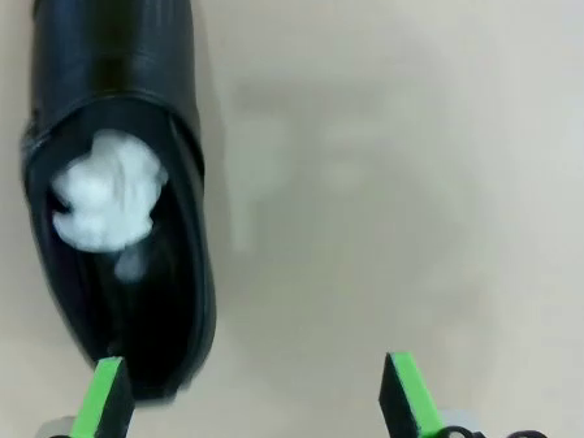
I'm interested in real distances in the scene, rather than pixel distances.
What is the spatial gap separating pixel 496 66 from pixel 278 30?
0.14 m

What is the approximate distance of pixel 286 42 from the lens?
25.1 centimetres

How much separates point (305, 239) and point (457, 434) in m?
0.18

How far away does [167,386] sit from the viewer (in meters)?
0.17

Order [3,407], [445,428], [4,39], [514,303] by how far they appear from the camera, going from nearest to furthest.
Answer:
[445,428] → [4,39] → [3,407] → [514,303]

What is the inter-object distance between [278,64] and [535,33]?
0.586ft

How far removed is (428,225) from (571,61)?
0.16 m

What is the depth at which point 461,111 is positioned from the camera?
0.899 ft

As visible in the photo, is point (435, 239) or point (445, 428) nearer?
point (445, 428)

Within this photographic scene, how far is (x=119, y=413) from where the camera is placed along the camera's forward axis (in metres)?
0.12

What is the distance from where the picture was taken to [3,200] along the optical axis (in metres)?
0.24

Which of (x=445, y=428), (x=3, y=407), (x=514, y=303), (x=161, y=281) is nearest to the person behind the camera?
(x=445, y=428)

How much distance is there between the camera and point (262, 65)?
0.25m

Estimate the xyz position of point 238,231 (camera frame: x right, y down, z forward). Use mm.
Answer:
(-30, 7, 263)

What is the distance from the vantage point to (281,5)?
24.7 cm

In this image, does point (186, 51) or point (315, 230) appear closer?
point (186, 51)

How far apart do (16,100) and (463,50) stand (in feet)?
0.88

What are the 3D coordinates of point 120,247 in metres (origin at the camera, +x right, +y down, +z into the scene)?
(-0.076, 0.013, 0.199)

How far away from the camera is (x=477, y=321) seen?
30.0cm

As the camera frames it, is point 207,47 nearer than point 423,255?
Yes

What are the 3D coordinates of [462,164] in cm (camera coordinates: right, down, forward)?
(10.6, -3.4, 27.9)

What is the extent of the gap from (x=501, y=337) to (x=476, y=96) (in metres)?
0.17

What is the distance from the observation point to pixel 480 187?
0.933 feet
